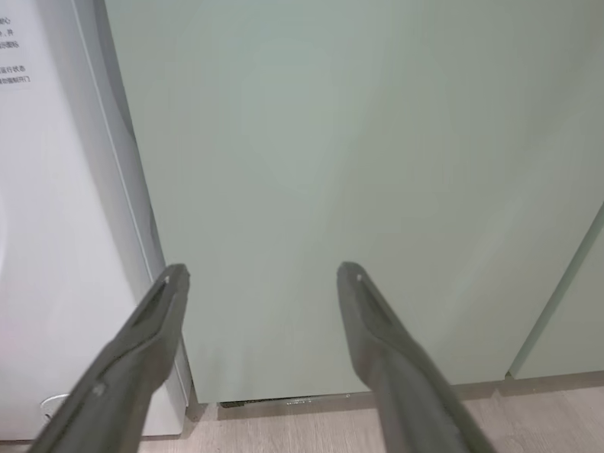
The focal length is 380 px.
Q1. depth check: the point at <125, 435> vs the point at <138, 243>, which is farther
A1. The point at <138, 243>

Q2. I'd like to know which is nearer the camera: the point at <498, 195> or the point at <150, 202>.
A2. The point at <150, 202>

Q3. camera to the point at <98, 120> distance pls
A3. About 262 mm

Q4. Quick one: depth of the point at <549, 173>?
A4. About 348 mm

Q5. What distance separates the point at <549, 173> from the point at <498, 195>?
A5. About 45 mm

